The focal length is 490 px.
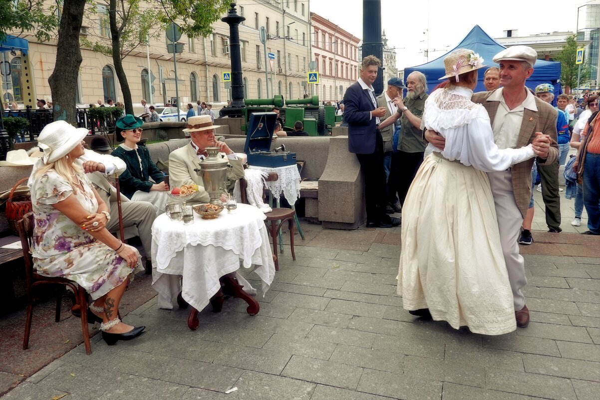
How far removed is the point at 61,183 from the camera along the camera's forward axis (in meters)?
3.04

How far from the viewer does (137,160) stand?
5188 mm

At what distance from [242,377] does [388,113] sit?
4417 mm

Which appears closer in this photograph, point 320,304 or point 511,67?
point 511,67

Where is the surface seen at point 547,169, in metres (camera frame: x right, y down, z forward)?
(2.94, -0.37, 5.79)

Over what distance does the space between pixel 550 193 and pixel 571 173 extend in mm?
931

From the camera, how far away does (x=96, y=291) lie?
10.7 feet

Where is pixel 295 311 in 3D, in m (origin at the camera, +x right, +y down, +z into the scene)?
(-0.03, 0.87, 3.81)

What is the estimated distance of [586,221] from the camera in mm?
6664

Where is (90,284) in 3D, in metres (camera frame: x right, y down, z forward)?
(-1.38, 0.56, 3.21)

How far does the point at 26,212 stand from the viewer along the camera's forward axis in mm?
4020

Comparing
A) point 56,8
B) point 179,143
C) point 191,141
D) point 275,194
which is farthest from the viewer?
point 56,8

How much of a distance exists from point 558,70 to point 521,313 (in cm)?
752

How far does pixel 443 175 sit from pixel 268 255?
1452 millimetres

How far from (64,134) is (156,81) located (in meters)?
32.5

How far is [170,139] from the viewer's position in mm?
14828

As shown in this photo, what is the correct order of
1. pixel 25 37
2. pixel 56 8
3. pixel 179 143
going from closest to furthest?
pixel 179 143 → pixel 56 8 → pixel 25 37

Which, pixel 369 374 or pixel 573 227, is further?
pixel 573 227

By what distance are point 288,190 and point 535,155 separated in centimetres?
328

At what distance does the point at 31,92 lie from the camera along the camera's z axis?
1226 cm

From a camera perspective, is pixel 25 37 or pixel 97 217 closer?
pixel 97 217

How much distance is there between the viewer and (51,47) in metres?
24.6

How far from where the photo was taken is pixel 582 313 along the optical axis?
3.62m
